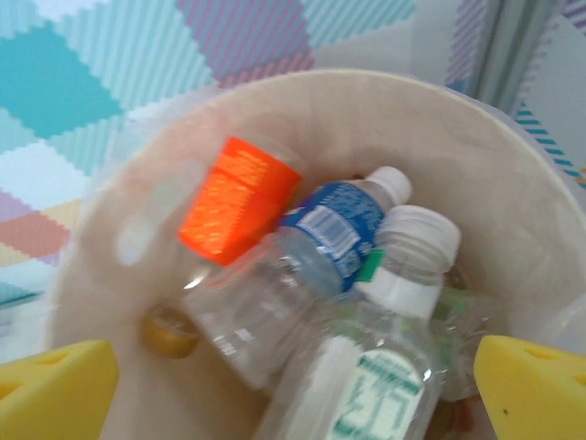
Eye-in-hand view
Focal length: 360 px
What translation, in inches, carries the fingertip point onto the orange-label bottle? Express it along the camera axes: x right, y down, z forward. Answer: (-1.1, -2.1, 5.1)
